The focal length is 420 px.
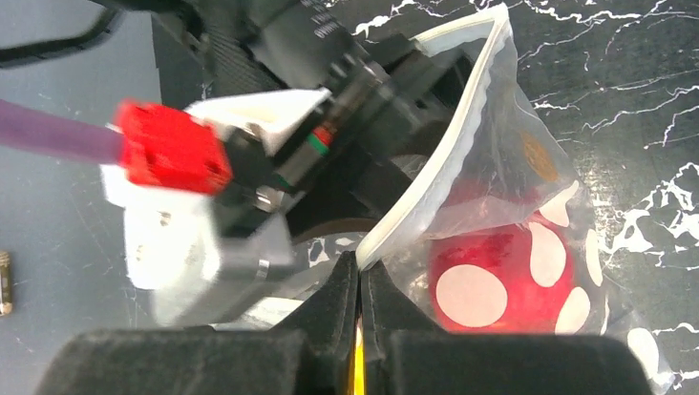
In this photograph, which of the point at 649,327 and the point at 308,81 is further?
the point at 649,327

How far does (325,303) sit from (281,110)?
0.066 m

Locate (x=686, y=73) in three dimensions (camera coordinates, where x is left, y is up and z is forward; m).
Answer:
(-0.213, 0.078, 0.253)

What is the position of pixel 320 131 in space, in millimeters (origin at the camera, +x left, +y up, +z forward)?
(10, 22, 141)

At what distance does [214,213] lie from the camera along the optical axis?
9.6 cm

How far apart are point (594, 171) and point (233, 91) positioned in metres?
0.236

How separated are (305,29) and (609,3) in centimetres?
23.3

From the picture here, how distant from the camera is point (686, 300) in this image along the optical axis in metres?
0.247

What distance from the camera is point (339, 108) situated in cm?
13.7

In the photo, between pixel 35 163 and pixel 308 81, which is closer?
pixel 308 81

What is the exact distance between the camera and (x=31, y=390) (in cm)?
50.2

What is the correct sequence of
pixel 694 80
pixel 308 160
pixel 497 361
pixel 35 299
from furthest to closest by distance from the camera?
pixel 35 299 → pixel 694 80 → pixel 308 160 → pixel 497 361

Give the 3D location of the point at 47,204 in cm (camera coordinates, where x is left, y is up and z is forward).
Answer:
(36.2, -0.9, 50.6)

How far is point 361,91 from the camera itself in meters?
0.133

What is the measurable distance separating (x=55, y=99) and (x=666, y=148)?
2.017 ft

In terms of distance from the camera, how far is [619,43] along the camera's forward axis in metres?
0.269

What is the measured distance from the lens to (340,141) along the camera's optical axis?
0.458 ft

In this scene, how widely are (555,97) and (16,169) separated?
61.7 centimetres

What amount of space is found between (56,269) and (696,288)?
61.2 cm

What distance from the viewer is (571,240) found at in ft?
0.887

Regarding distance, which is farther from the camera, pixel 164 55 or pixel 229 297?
pixel 164 55

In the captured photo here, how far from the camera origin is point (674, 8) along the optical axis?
257 millimetres

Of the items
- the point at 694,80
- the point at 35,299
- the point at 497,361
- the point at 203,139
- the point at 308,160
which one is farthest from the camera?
the point at 35,299
